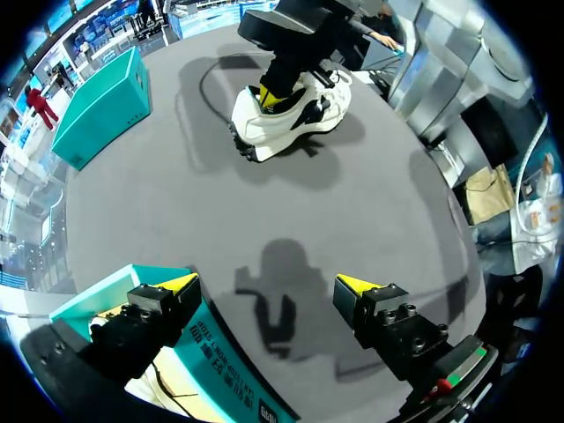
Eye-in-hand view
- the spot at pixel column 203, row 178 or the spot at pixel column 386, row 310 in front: the spot at pixel column 386, row 310
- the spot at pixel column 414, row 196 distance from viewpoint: 321 millimeters
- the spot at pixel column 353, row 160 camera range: 336 millimeters
